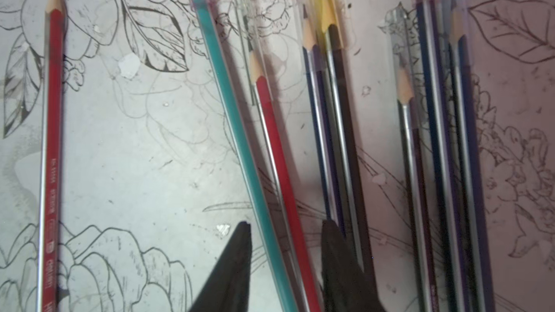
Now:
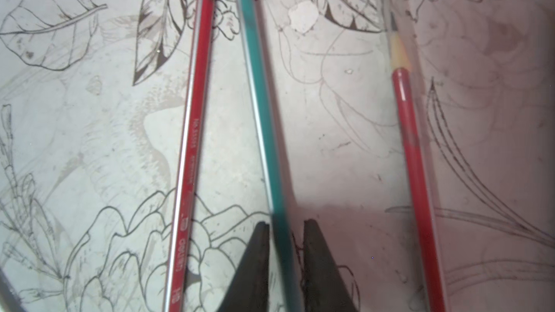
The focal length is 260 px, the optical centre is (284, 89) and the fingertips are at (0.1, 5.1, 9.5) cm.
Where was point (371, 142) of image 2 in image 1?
[187, 158]
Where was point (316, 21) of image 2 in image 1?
[139, 68]
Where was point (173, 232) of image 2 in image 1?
[40, 255]
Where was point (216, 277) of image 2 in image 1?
[81, 289]
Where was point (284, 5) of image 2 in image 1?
[115, 59]
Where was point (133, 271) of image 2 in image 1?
[14, 297]
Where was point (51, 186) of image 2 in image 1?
out of view
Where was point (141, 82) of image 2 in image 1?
[10, 135]
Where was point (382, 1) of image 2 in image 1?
[185, 47]
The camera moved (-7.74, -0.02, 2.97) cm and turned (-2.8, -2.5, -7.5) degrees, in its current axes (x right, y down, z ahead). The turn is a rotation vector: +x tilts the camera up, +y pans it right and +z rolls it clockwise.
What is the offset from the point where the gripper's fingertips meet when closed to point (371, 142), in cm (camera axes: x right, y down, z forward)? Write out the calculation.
Same point in image 1: (187, 158)
Lens distortion: small
With the camera's turn undone = (187, 158) rotated by (2.8, 2.5, 7.5) degrees = (194, 132)
Parallax in x = 194 - 371 = -177 px
Pixels from centre = 194 - 284 = -90 px
Depth = (focal length * move right - pixels from centre * move ahead) / parallax = (260 * (-7.74) - (-90) * 2.97) / (-177) = (-2012.4 - (-267.3)) / (-177) = -1745.1 / (-177) = 9.9 cm
Right of the camera = (x - centre x) * depth / focal length = (371 - 284) * 9.9 / 260 = 3.3 cm
Down from the camera = (y - centre y) * depth / focal length = (142 - 89) * 9.9 / 260 = 2.0 cm
Offset = (right, down, depth) - fingertips = (3.3, 2.0, 9.9) - (0.1, 5.1, 9.5) = (3.2, -3.1, 0.4) cm
Is that point where the fingertips would close? no
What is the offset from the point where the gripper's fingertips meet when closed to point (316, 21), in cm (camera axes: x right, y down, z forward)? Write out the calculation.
Same point in image 1: (139, 68)
Lens distortion: small
With the camera's turn undone = (139, 68) rotated by (2.8, 2.5, 7.5) degrees = (157, 38)
Parallax in x = 157 - 316 = -159 px
Pixels from centre = 157 - 284 = -127 px
Depth = (focal length * move right - pixels from centre * move ahead) / parallax = (260 * (-7.74) - (-127) * 2.97) / (-159) = (-2012.4 - (-377.19)) / (-159) = -1635.21 / (-159) = 10.3 cm
Right of the camera: about 1.3 cm
Down from the camera: about -2.5 cm
Offset = (right, down, depth) - fingertips = (1.3, -2.5, 10.3) - (0.1, 5.1, 9.5) = (1.2, -7.6, 0.8) cm
Is that point where the fingertips would close? no
